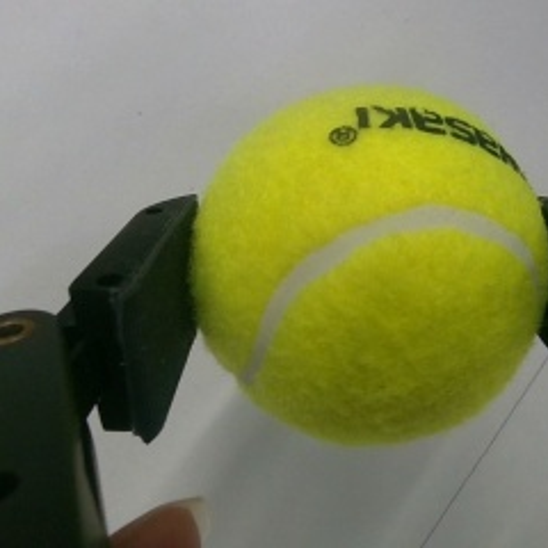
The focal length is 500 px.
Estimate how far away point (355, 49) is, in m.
0.224
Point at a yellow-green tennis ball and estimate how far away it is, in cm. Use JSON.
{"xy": [371, 254], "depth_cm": 6.0}
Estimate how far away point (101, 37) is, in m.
0.212
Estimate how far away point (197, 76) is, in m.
0.211
